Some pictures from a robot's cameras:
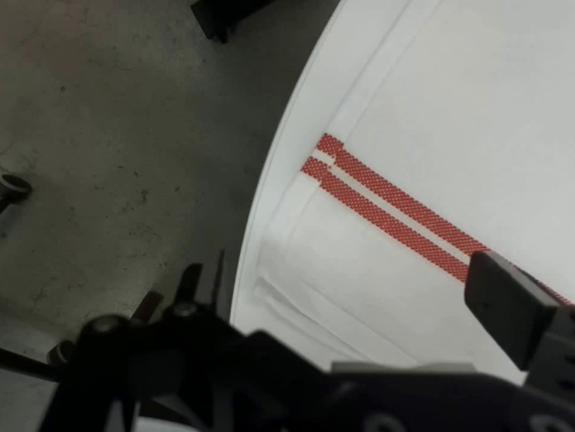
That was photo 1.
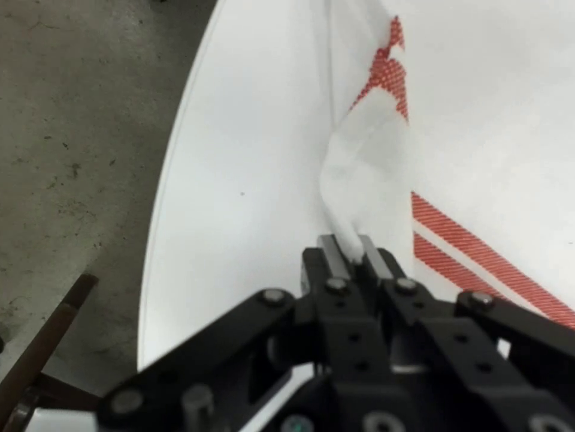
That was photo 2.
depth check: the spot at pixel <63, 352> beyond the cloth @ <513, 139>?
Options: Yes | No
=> Yes
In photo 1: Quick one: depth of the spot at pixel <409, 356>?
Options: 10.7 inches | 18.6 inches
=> 10.7 inches
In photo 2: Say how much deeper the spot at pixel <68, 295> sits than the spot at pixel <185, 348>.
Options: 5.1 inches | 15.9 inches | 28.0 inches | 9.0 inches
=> 28.0 inches
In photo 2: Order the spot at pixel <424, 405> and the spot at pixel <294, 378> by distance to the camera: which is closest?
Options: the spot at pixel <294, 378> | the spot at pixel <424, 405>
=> the spot at pixel <424, 405>
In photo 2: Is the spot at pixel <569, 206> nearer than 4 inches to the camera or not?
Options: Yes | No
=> No
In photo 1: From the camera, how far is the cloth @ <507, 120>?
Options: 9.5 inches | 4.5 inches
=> 9.5 inches
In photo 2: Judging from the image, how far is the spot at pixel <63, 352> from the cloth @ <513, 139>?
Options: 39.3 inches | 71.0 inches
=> 39.3 inches
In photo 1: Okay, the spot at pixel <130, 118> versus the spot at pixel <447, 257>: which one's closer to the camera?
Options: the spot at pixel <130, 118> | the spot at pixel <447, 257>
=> the spot at pixel <447, 257>
